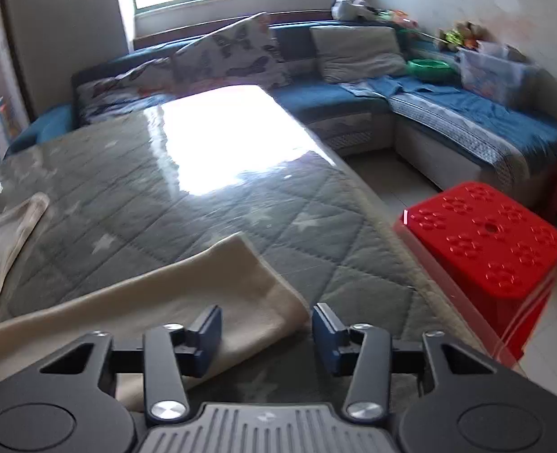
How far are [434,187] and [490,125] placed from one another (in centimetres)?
43.5

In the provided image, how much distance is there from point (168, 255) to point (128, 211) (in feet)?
0.28

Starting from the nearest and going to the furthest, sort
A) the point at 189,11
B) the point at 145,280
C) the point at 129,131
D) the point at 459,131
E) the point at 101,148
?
1. the point at 145,280
2. the point at 101,148
3. the point at 129,131
4. the point at 459,131
5. the point at 189,11

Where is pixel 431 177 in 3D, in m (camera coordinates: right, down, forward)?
(0.720, -0.231, 1.448)

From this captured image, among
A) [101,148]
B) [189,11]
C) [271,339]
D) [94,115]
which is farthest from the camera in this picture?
[189,11]

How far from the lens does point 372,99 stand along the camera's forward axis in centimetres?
154.6

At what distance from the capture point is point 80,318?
16.9 cm

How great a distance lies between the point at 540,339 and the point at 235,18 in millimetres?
2686

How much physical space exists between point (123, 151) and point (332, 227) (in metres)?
0.32

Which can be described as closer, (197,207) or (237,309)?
(237,309)

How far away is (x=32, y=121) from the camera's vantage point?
1.74 meters

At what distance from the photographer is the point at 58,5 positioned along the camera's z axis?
141.5cm

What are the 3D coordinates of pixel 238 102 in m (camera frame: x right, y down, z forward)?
(-0.064, -0.200, 0.512)

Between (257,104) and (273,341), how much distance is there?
41.1 centimetres

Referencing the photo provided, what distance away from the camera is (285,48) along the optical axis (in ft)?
6.25

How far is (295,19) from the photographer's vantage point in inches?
89.46

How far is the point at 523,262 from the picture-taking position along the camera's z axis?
42.8 cm

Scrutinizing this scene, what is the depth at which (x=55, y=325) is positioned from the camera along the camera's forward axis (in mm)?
163

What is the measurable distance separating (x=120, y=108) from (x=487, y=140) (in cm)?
175.3

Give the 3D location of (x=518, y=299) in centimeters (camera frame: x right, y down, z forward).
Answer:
(35.1, 10.4, 38.7)

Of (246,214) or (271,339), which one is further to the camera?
(246,214)

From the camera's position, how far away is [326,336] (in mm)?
116

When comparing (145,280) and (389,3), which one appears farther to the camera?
(389,3)
